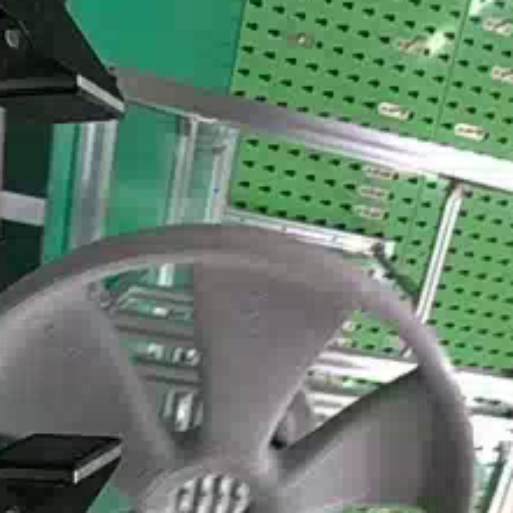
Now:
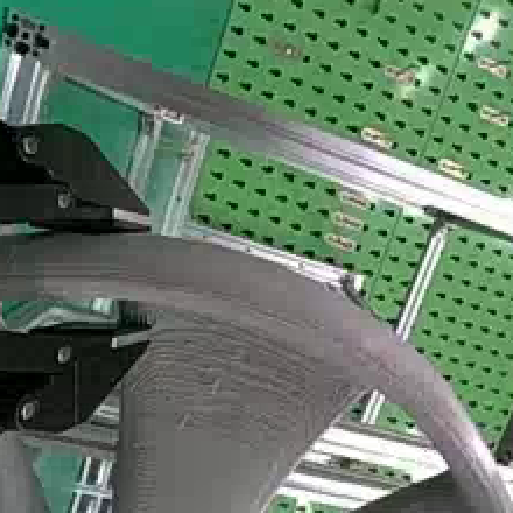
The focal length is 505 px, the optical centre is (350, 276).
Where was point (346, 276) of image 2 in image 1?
[377, 244]
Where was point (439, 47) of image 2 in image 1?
[445, 15]
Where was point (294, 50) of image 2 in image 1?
[307, 37]
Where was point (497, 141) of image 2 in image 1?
[510, 99]
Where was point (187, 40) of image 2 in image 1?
[210, 45]
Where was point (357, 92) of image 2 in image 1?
[370, 69]
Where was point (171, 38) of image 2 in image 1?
[196, 47]
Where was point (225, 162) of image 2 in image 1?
[254, 150]
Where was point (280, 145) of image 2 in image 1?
[299, 135]
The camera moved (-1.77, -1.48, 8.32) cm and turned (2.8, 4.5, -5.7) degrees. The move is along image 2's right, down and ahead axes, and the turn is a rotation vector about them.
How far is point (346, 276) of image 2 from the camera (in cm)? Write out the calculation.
Match in image 1: (377, 244)
Lens distortion: small
With the camera's turn undone = (377, 244) rotated by (-2.8, -4.5, 5.7) degrees = (339, 270)
Parallax in x = 339 - 346 = -7 px, too small to triangulate
Estimated depth ≈ 116.8 cm
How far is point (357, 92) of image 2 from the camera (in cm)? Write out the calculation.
Match in image 1: (370, 69)
Lens distortion: small
With the camera's turn undone = (370, 69) rotated by (-2.8, -4.5, 5.7) degrees = (349, 99)
Parallax in x = 349 - 357 = -8 px, too small to triangulate
Estimated depth ≈ 112.1 cm
